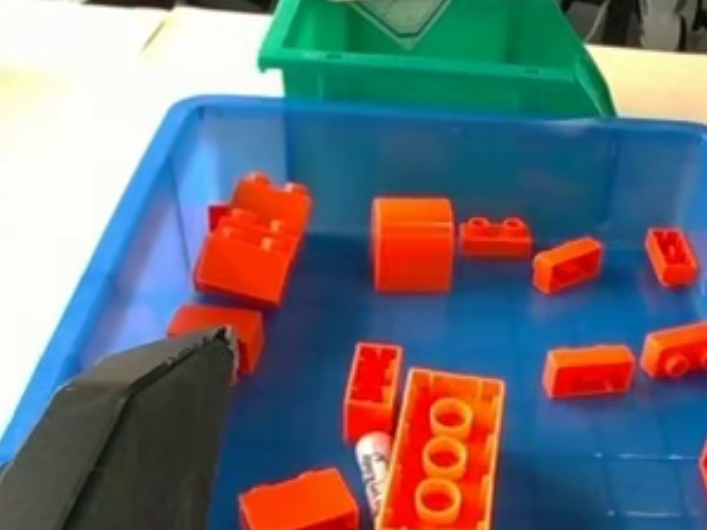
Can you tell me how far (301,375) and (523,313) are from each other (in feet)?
0.311

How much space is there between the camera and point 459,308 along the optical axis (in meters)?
0.372

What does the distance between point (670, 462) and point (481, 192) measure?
0.153 m

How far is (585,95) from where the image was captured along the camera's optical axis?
399 mm

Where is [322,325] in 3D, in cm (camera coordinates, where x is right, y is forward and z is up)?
(-1.1, 36.2, -2.4)

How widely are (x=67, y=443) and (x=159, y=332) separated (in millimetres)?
264

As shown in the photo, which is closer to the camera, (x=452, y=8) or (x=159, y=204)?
(x=159, y=204)

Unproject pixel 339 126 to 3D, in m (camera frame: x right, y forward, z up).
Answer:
(-0.005, 0.399, 0.057)

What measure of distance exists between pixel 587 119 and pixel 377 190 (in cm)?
9.5

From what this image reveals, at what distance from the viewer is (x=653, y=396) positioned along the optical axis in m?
0.325

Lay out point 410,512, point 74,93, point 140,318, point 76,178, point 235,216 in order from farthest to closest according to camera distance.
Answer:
1. point 74,93
2. point 76,178
3. point 235,216
4. point 140,318
5. point 410,512

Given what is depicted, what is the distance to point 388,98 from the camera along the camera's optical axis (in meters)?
0.409

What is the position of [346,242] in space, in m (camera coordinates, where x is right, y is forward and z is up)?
(-0.002, 0.413, 0.009)

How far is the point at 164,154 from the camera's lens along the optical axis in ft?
1.192

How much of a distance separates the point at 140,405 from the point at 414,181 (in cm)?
33.4

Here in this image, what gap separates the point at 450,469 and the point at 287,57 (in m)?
0.210

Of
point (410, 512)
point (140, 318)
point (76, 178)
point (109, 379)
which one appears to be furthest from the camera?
point (76, 178)

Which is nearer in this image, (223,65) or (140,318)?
(140,318)

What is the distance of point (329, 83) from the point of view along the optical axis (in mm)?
409

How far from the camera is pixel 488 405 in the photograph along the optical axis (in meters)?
0.287

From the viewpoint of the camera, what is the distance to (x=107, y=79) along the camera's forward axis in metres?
0.576

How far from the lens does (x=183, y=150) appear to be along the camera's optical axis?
38.4cm

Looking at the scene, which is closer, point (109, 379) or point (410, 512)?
point (109, 379)
